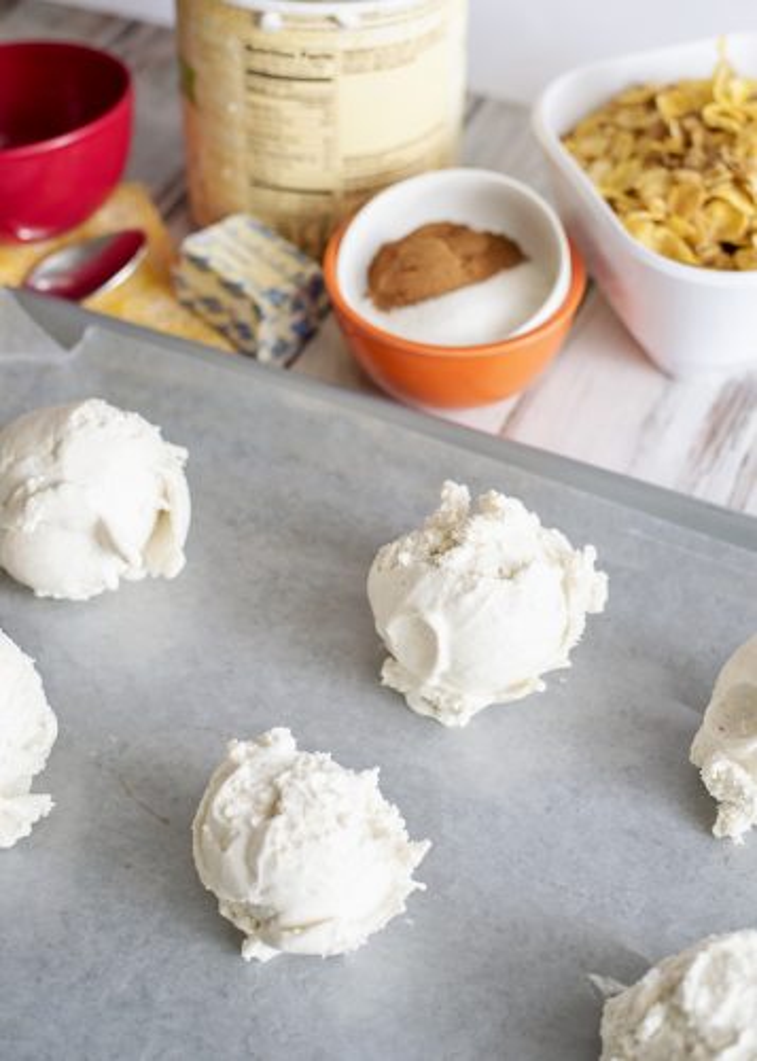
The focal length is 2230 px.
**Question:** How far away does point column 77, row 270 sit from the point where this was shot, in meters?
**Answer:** Point column 77, row 270 lies at roughly 0.956 metres from the camera.

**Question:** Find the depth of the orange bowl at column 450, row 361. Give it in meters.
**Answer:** The orange bowl at column 450, row 361 is at a depth of 0.861 metres.

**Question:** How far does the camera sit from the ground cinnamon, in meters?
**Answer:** The picture puts the ground cinnamon at a depth of 0.879 metres.

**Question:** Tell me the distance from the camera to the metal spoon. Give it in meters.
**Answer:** Relative to the camera, the metal spoon sits at a depth of 0.958 metres.

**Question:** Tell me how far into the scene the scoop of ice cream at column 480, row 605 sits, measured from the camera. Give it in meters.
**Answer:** The scoop of ice cream at column 480, row 605 lies at roughly 0.767 metres from the camera.

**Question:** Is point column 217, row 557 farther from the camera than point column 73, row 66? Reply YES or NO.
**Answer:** NO

